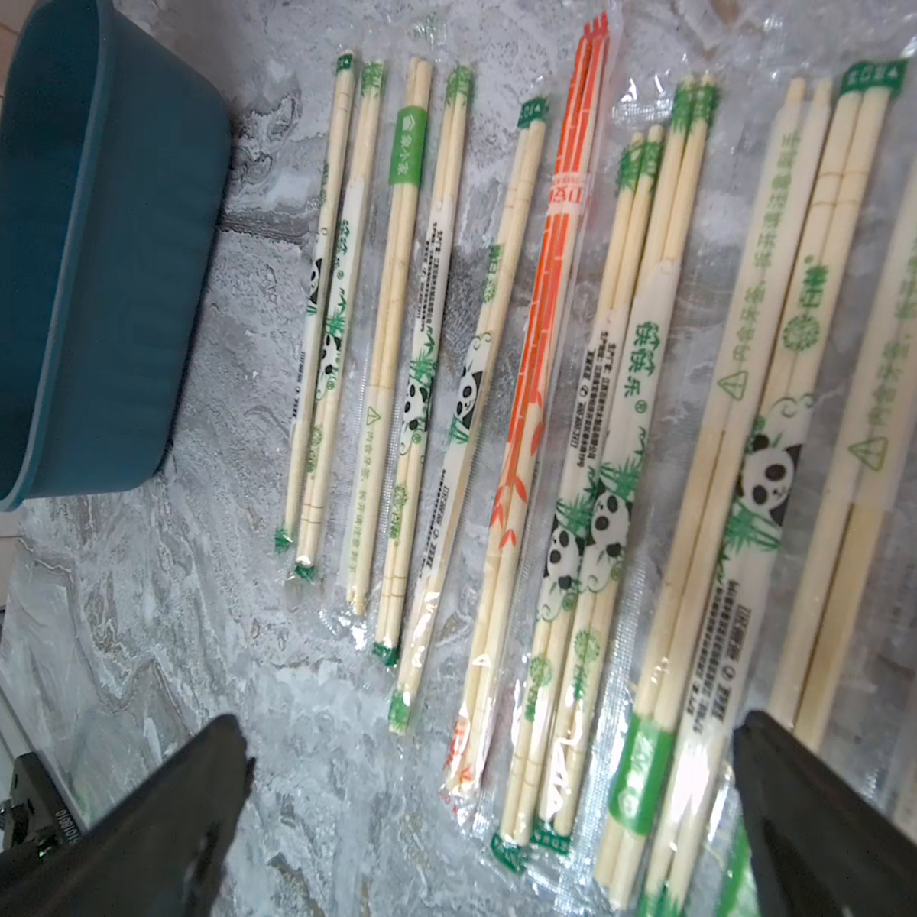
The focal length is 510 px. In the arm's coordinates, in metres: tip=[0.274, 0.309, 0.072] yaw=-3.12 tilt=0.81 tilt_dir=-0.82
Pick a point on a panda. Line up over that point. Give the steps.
Panda: pixel (613, 510)
Going straight down, the gripper lands at: (622, 668)
Gap right in the picture ~ 0.000 m
Gap up in the picture ~ 0.041 m
Picture right, in the arm's axes = (cos(yaw), sin(yaw)) = (cos(-3.12), sin(-3.12)) = (-1.000, -0.022)
Picture up, in the arm's axes = (-sin(yaw), cos(yaw)) = (0.022, -1.000)
Move = gap right * picture right + gap up * picture up = 0.000 * (-1.000, -0.022) + 0.041 * (0.022, -1.000) = (0.001, -0.041) m
New position = tip + move = (0.274, 0.309) + (0.001, -0.041) = (0.275, 0.268) m
Length of the move = sqrt(0.001**2 + (-0.041)**2) = 0.041 m
Lined up to begin with (within 0.02 m)? 0.041 >= 0.02, so no
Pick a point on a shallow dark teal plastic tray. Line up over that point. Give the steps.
Shallow dark teal plastic tray: pixel (108, 170)
Going straight down, the gripper lands at: (622, 668)
Gap right in the picture ~ -0.213 m
Gap up in the picture ~ 0.183 m
Picture right, in the arm's axes = (cos(yaw), sin(yaw)) = (cos(-3.12), sin(-3.12)) = (-1.000, -0.022)
Picture up, in the arm's axes = (-sin(yaw), cos(yaw)) = (0.022, -1.000)
Move = gap right * picture right + gap up * picture up = -0.213 * (-1.000, -0.022) + 0.183 * (0.022, -1.000) = (0.217, -0.178) m
New position = tip + move = (0.274, 0.309) + (0.217, -0.178) = (0.491, 0.131) m
Length of the move = sqrt(0.217**2 + (-0.178)**2) = 0.281 m
Lined up to begin with (within 0.02 m)? 0.281 >= 0.02, so no
